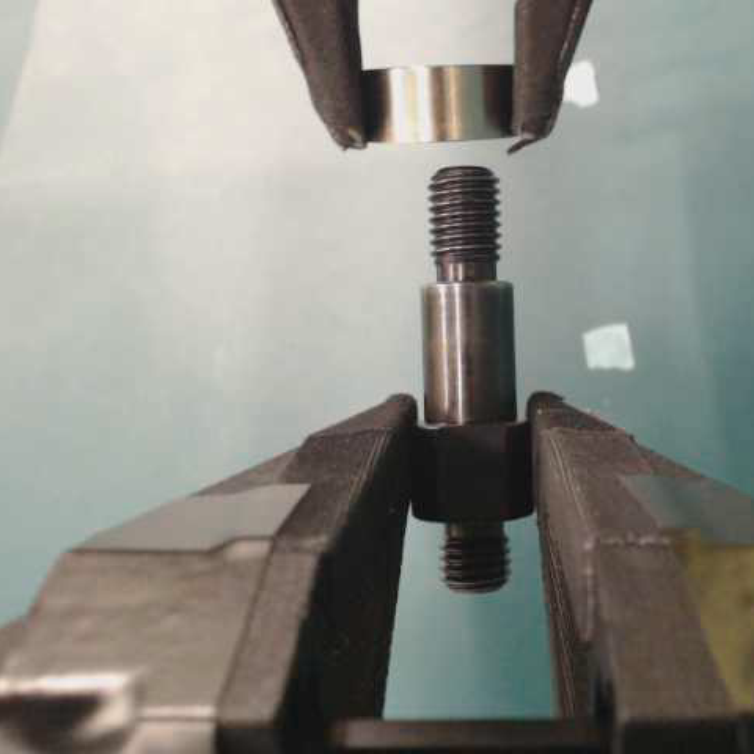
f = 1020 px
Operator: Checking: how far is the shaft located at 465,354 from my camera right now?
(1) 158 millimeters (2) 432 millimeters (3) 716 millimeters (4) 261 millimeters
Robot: 1
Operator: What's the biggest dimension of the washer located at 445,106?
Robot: 19 millimeters.
